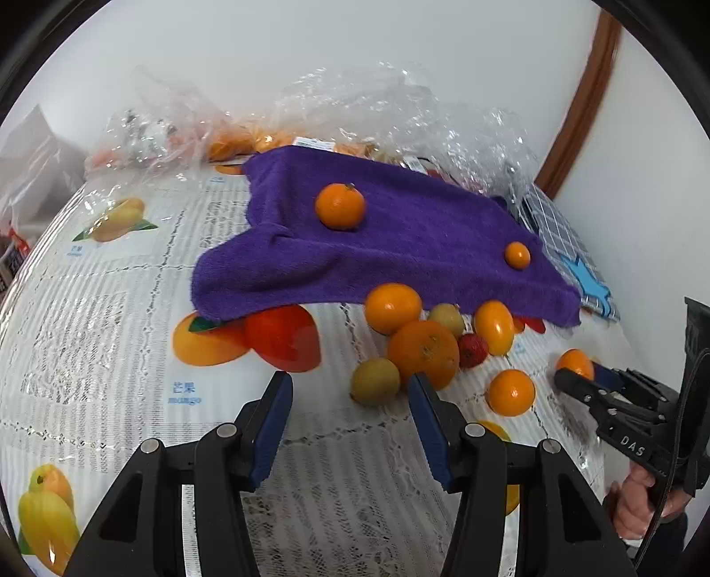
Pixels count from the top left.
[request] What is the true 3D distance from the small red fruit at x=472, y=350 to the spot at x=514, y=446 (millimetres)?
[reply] approx 96mm
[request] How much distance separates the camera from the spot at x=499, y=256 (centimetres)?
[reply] I'd say 30.3cm.
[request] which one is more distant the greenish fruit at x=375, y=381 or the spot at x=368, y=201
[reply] I think the spot at x=368, y=201.
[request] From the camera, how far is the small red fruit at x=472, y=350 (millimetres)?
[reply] Roughly 161mm from the viewpoint.
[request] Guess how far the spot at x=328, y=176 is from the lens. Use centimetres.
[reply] The spot at x=328, y=176 sits about 29.3cm away.
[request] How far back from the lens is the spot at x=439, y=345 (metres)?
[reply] The spot at x=439, y=345 sits about 0.137m away.
